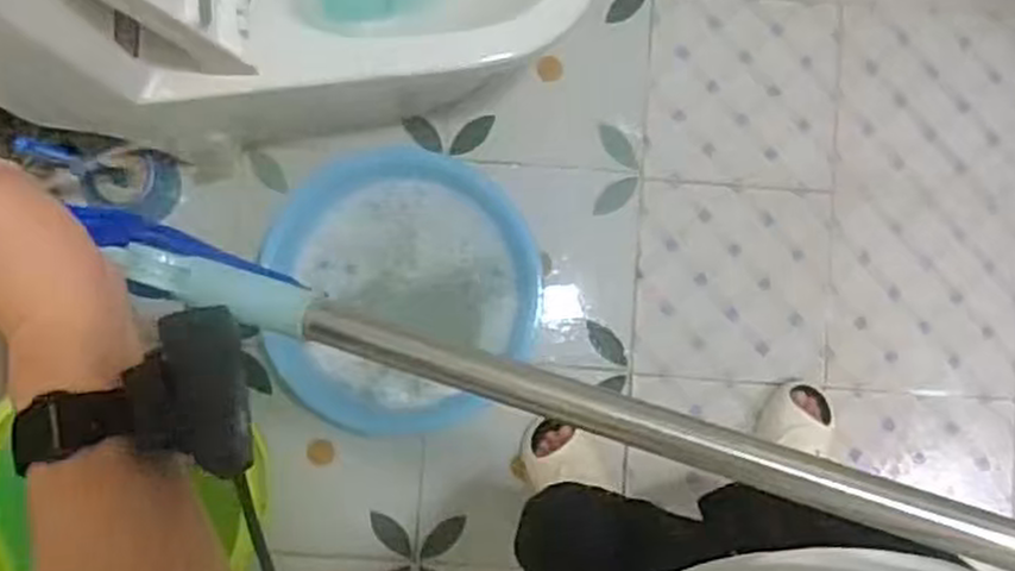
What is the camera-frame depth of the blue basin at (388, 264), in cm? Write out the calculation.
Opposite edges: (396, 148), (396, 435)
True size across the line of sight ≈ 40.5 cm
Size in the image = 435 − 148 = 287 px
Focal length ≈ 910 px
Depth = focal length × true size ÷ size in the image = 910 × 40.5 ÷ 287 = 128.4 cm
